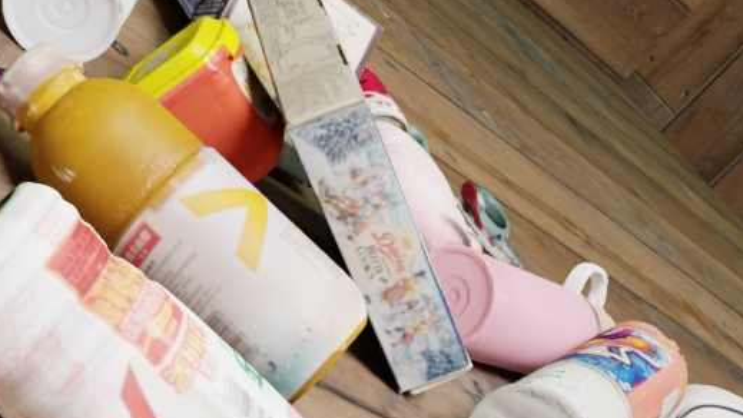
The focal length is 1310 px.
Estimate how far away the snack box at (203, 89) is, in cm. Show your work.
Edges: (146, 55), (278, 161)
True size parallel to the image plane: about 9.0 cm
Size in pixels = sqrt((278 - 146)^2 + (161 - 55)^2) = 169 px
Depth = focal length * true size / size in pixels = 1310 * 9.0 / 169 = 69.8 cm
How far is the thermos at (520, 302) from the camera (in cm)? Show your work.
Edges: (446, 301), (611, 321)
True size parallel to the image plane: about 10.9 cm
Size in pixels = sqrt((611 - 446)^2 + (321 - 301)^2) = 166 px
Depth = focal length * true size / size in pixels = 1310 * 10.9 / 166 = 86.0 cm
